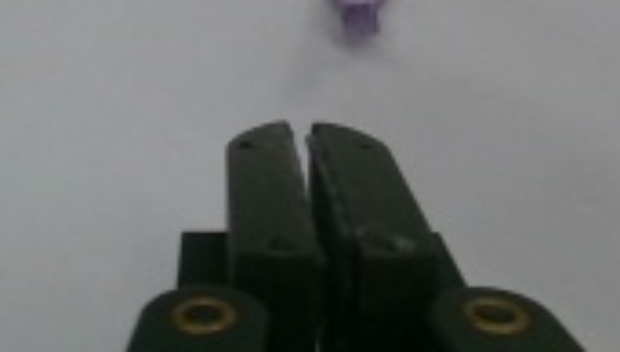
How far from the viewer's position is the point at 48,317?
0.161 metres

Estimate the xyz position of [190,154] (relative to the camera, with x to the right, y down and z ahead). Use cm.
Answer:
(-2.6, -0.5, 17.0)

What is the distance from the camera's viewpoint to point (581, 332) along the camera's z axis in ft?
0.517

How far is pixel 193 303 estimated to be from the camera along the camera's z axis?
7.2 centimetres

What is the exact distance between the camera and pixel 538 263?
162mm

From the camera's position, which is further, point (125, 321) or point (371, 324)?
point (125, 321)

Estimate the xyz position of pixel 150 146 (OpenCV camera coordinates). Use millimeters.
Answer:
(-35, -6, 171)

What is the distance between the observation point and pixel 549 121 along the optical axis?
17.0 cm

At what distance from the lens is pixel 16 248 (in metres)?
0.166

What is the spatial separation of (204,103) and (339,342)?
0.330 ft

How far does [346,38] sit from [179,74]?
0.038 m

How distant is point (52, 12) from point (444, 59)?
91 mm

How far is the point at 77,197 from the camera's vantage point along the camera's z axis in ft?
0.552

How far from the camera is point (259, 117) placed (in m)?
0.172

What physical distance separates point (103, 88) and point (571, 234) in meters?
0.104

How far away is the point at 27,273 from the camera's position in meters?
0.164

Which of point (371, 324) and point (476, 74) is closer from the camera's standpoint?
point (371, 324)

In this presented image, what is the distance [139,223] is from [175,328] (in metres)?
0.101

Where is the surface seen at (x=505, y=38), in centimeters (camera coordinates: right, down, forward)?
(4.2, -3.0, 17.5)

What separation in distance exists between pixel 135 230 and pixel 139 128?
2.3 centimetres
